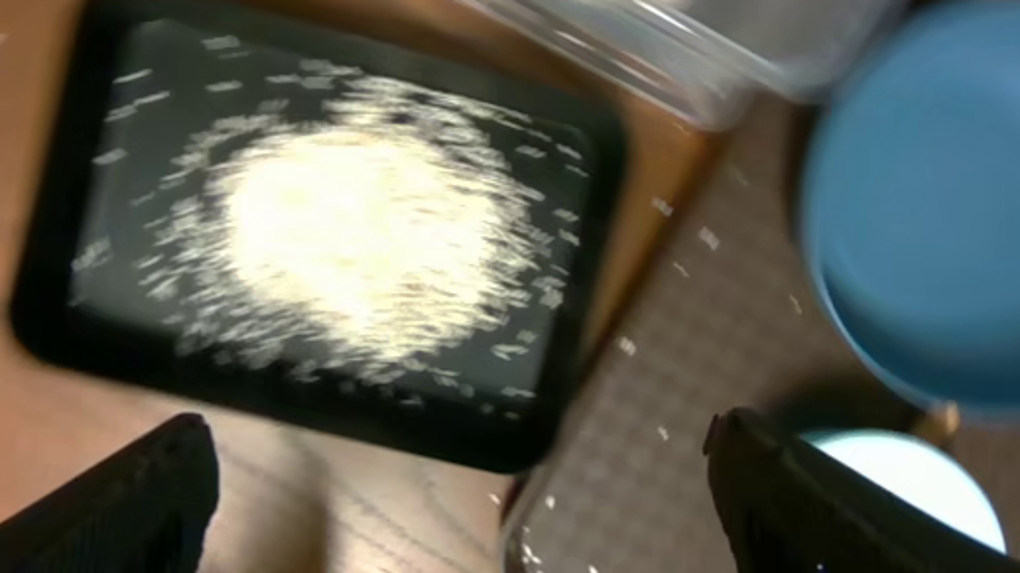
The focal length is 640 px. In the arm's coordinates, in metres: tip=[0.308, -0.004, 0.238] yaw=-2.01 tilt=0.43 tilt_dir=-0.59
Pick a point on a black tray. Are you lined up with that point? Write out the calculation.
Black tray: pixel (201, 58)
Where the gripper would land: (423, 267)
Error right in the image ≈ -0.116 m
Error up in the image ≈ 0.109 m
Image right, in the arm's axes = (cos(yaw), sin(yaw)) = (cos(-2.01), sin(-2.01)) = (-0.425, -0.905)
Image up, in the arm's axes = (-sin(yaw), cos(yaw)) = (0.905, -0.425)
Move = error right × image right + error up × image up = -0.116 × (-0.425, -0.905) + 0.109 × (0.905, -0.425) = (0.148, 0.059) m
Target = tip + move = (0.308, -0.004) + (0.148, 0.059) = (0.456, 0.055) m
Distance to move = √(0.148² + 0.059²) = 0.159 m
Lined up (within 0.02 m)? 0.159 ≥ 0.02, so no
